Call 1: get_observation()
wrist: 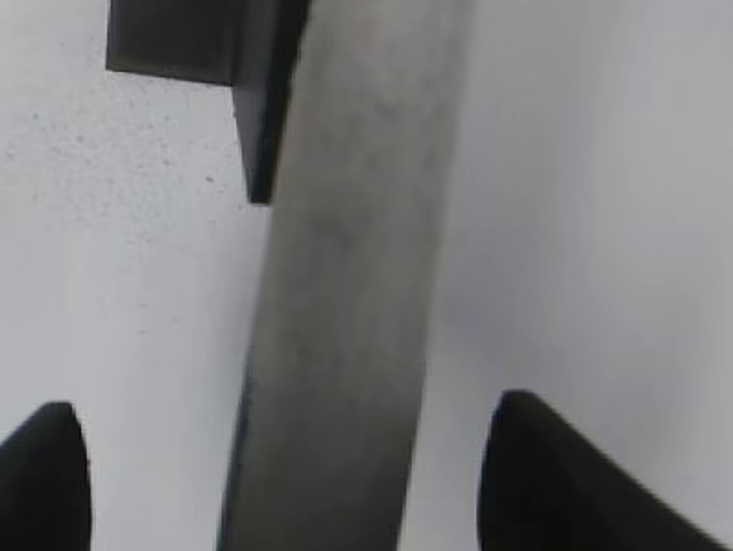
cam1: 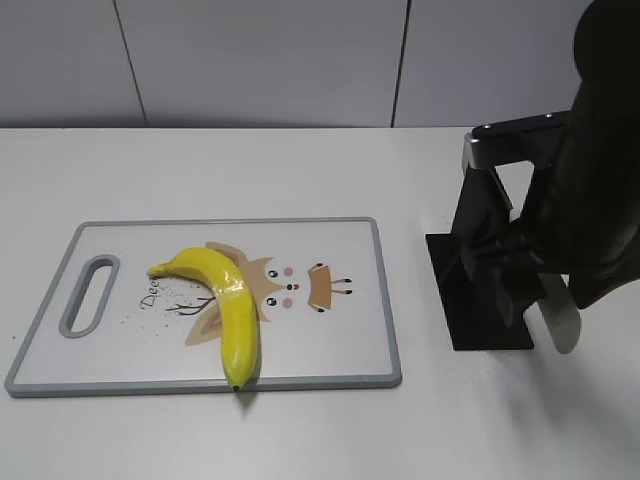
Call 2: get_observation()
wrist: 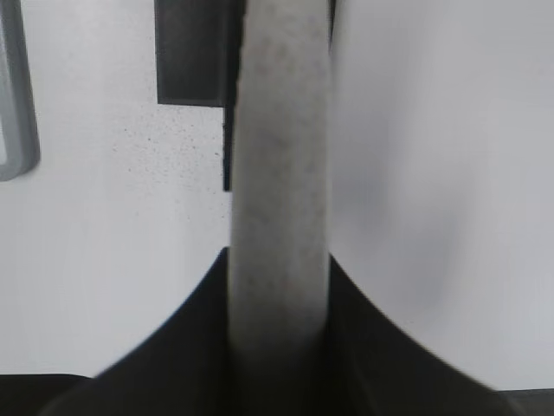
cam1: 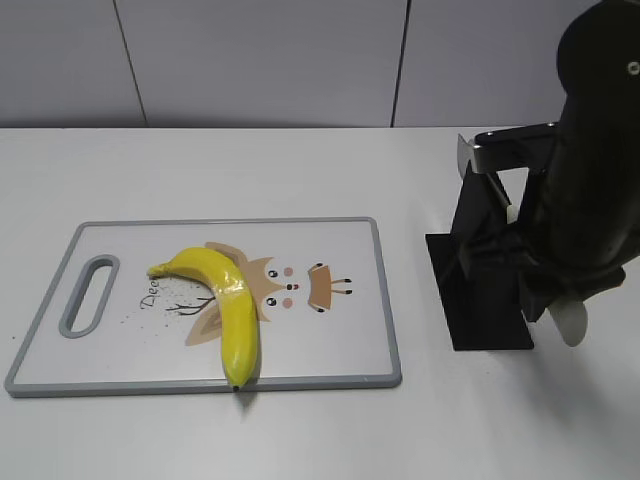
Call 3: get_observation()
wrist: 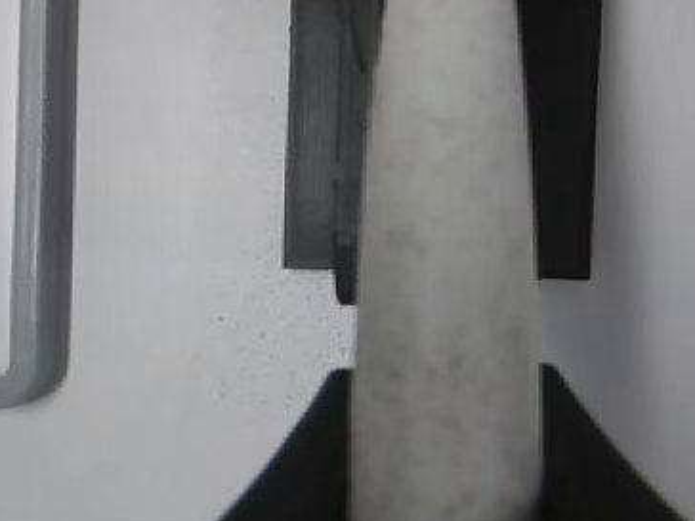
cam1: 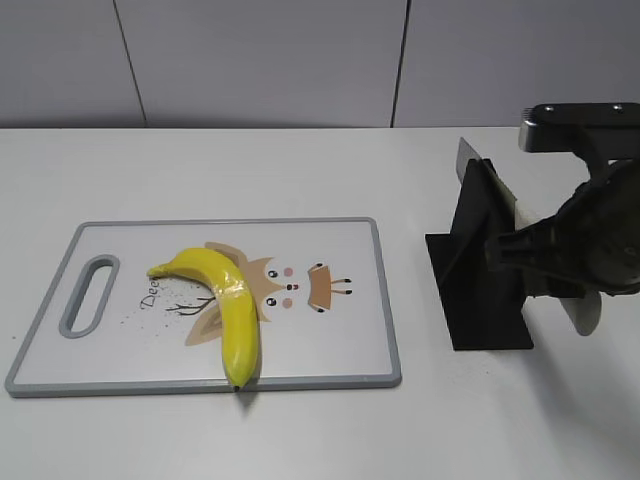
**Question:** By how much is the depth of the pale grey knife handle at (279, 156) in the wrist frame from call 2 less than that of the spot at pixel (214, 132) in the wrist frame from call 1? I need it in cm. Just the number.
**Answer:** 15.4

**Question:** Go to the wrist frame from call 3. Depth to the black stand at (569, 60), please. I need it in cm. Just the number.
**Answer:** 22.5

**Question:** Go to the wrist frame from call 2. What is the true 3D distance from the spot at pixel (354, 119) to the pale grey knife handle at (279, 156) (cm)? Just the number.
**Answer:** 15.3

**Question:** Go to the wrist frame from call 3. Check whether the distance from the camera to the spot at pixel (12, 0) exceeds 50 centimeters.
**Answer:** no

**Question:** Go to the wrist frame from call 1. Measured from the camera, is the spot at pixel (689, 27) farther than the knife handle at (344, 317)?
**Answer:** yes

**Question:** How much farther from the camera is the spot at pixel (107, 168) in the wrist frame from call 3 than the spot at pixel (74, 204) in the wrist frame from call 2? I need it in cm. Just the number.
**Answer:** 3.6

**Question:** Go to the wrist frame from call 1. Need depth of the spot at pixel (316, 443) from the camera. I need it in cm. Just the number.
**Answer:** 8.8

